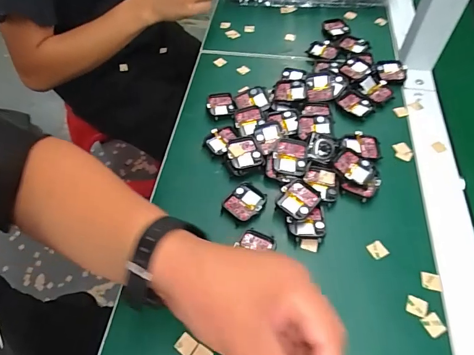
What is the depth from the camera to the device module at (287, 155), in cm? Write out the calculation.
Opposite edges: (290, 138), (290, 176)
True span across the line of sight ≈ 4.4 cm
Span in the image = 176 - 138 = 38 px
Focal length ≈ 370 px
Distance = focal length × true span / span in the image = 370 × 4.4 / 38 = 42.8 cm
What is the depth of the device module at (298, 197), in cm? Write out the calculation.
Opposite edges: (311, 186), (286, 215)
True span across the line of sight ≈ 4.0 cm
Span in the image = √((311 - 286)² + (215 - 186)²) = 38 px
Distance = focal length × true span / span in the image = 370 × 4.0 / 38 = 38.9 cm
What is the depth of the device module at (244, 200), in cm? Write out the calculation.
Opposite edges: (257, 189), (233, 218)
True span across the line of sight ≈ 4.2 cm
Span in the image = √((257 - 233)² + (218 - 189)²) = 38 px
Distance = focal length × true span / span in the image = 370 × 4.2 / 38 = 40.9 cm
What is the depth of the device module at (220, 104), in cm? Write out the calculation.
Opposite edges: (205, 106), (235, 106)
True span across the line of sight ≈ 4.0 cm
Span in the image = 235 - 205 = 30 px
Distance = focal length × true span / span in the image = 370 × 4.0 / 30 = 49.3 cm
